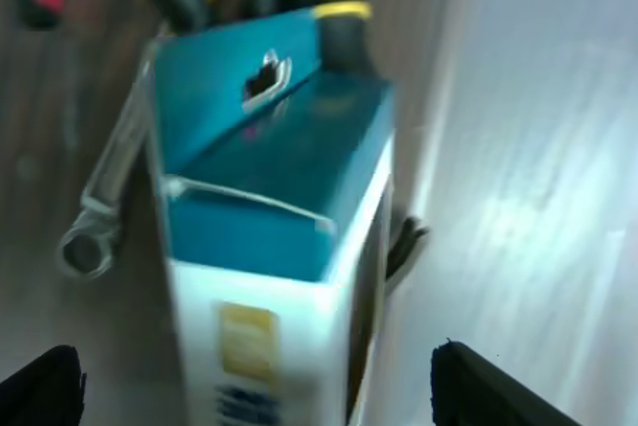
How far apart are the jaw tips and the metal wrench at (106, 203)? Report lengths in meters. Format: JSON
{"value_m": 0.097}

